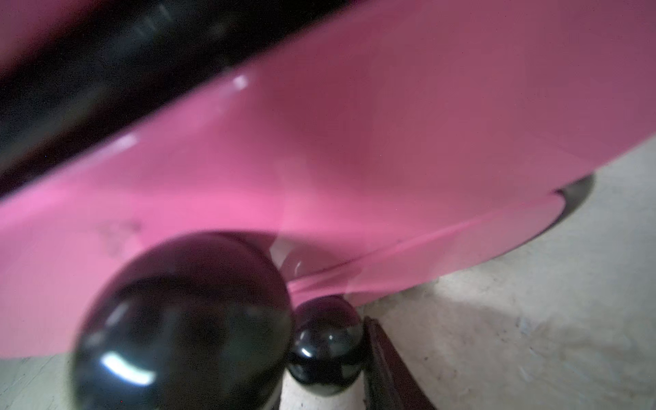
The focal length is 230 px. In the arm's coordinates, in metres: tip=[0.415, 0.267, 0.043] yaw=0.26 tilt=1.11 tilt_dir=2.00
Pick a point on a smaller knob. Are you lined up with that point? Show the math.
Smaller knob: pixel (326, 351)
Going straight down, the gripper lands at: (325, 334)
Gap right in the picture ≈ 0.005 m
Gap up in the picture ≈ -0.007 m
Picture right, in the arm's axes = (cos(yaw), sin(yaw)) = (cos(0.26), sin(0.26)) = (0.966, 0.257)
Picture up, in the arm's axes = (-sin(yaw), cos(yaw)) = (-0.257, 0.966)
Move = gap right × picture right + gap up × picture up = 0.005 × (0.966, 0.257) + (-0.007) × (-0.257, 0.966) = (0.007, -0.005) m
Target = tip + move = (0.415, 0.267) + (0.007, -0.005) = (0.422, 0.262) m
Length of the move = √(0.007² + (-0.005)²) = 0.009 m
Lined up (within 0.02 m)? 0.009 < 0.02, so yes
